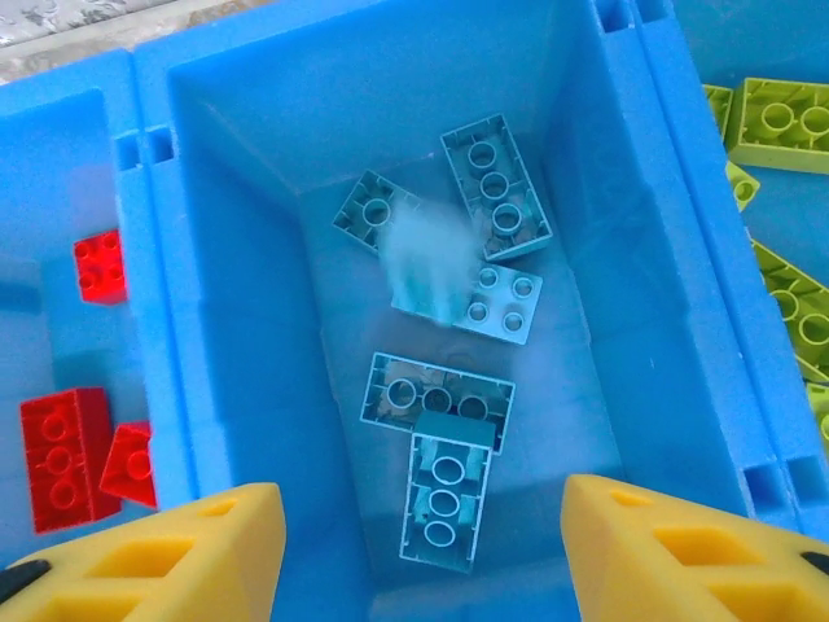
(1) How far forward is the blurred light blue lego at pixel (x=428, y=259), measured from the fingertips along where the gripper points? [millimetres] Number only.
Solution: 147
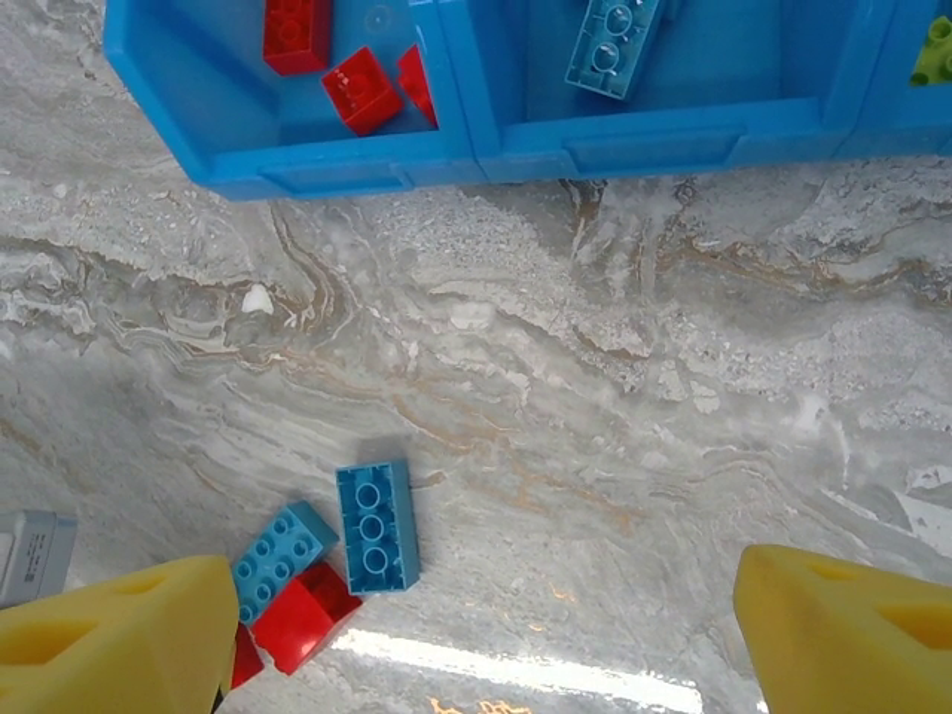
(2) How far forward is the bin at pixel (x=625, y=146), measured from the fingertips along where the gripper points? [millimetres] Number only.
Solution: 194
